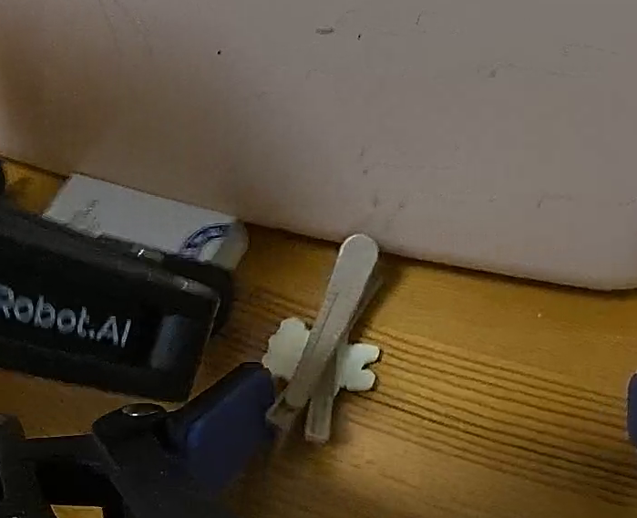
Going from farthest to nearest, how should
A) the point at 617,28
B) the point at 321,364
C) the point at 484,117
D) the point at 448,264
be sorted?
the point at 448,264
the point at 321,364
the point at 484,117
the point at 617,28

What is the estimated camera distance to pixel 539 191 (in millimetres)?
144

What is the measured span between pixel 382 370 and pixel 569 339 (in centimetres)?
5.0

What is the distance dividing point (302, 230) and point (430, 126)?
55mm

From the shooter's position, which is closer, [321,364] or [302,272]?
[321,364]

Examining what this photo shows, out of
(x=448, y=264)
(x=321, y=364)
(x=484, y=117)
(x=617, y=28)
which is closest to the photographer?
(x=617, y=28)

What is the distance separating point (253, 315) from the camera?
0.589 ft

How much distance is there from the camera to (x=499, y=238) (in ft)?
0.52

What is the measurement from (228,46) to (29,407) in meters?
0.10

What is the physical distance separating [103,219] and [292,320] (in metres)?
0.06

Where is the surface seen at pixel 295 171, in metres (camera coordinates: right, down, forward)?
(-0.006, -0.021, 0.164)

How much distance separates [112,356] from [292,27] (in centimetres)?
7.1

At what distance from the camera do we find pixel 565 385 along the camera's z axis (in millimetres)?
159

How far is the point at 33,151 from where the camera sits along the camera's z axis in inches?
8.01

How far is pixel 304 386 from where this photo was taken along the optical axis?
159 millimetres

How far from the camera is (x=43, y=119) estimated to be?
186mm

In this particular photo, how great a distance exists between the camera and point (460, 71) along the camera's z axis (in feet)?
0.41

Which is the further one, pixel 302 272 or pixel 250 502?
pixel 302 272

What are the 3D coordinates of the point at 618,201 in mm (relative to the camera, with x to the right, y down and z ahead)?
(65, -13, 139)

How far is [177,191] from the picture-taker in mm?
188

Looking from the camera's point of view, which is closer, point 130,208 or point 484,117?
point 484,117

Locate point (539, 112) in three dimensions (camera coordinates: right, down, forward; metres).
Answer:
(0.043, -0.029, 0.127)

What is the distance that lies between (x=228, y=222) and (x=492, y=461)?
0.09m
